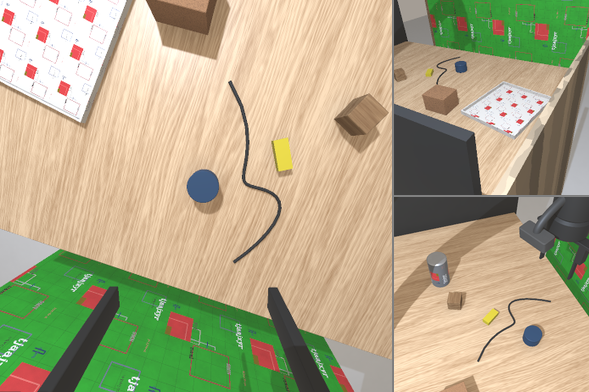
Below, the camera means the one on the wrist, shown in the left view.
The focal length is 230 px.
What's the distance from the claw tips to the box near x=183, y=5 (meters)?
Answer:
Approximately 0.375 meters.
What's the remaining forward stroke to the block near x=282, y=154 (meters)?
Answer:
It's 0.295 meters.
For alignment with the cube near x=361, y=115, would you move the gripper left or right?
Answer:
Looks like right.
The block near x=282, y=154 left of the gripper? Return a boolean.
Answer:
false
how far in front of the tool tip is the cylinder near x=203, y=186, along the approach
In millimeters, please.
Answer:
279 millimeters more.
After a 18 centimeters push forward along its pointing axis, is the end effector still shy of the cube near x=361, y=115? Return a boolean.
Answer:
true
